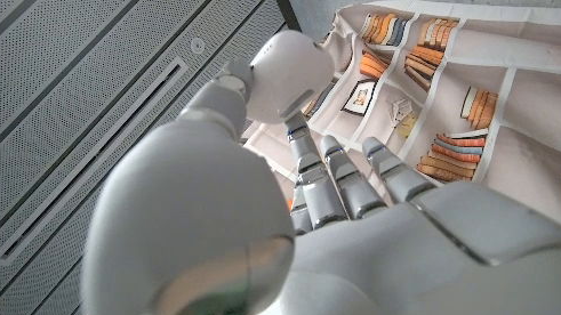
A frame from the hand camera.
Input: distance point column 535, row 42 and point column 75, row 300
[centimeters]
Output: 229.9 cm.
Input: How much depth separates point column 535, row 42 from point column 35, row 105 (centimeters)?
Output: 46.7 cm.
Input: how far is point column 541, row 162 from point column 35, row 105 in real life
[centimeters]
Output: 161.2 cm.
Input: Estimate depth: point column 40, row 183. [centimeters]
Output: 118.4 cm.
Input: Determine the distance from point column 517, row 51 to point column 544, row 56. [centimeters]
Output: 5.4 cm.
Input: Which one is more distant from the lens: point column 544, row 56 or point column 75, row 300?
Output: Point column 75, row 300.
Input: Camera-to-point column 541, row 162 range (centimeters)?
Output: 48.1 cm.
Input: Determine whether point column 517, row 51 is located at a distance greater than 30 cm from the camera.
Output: Yes.
